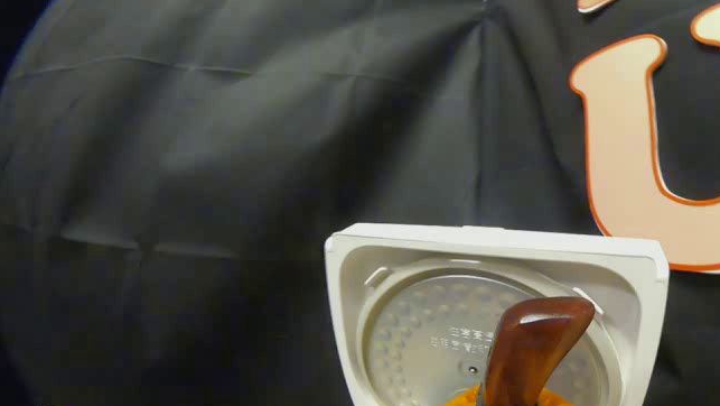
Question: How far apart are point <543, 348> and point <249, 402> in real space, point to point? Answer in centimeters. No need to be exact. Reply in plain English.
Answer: Roughly 77 cm in a straight line.

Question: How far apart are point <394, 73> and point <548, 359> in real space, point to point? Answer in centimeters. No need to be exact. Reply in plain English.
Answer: Roughly 56 cm in a straight line.

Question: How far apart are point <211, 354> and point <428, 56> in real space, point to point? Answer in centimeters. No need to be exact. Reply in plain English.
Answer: Roughly 73 cm in a straight line.

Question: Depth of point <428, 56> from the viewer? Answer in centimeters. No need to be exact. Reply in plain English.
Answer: It's about 53 cm away.

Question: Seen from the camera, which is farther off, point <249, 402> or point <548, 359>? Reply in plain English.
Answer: Point <249, 402>, it's more distant.

